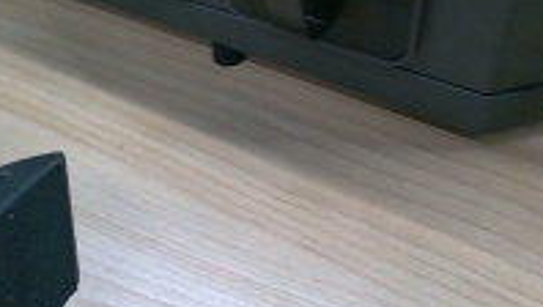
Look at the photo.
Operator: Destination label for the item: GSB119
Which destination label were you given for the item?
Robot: The destination label for the item is GSB119.
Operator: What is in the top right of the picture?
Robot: Part of a dark grey boxy object
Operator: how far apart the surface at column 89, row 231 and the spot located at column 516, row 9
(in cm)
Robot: 13.7cm
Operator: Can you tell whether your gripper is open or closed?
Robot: Can't tell from this view
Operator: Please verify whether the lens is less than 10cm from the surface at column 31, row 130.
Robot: No
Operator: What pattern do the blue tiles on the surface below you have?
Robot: The surface isn't blue tiles; it is pale with a wood grain.
